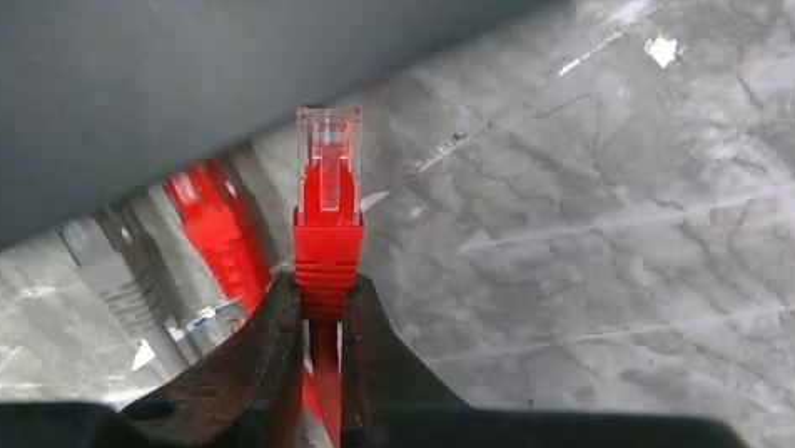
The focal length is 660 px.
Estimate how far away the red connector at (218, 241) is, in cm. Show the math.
Real size ≈ 1.4 cm
Endpoints: (198, 250), (254, 225)
Size in the image = √((254 - 198)² + (250 - 225)²) = 61 px
Depth = focal length · real size / size in the image = 660 · 1.4 / 61 = 15.1 cm
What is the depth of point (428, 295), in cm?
15.9
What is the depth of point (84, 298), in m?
0.17
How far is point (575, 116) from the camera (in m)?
0.14
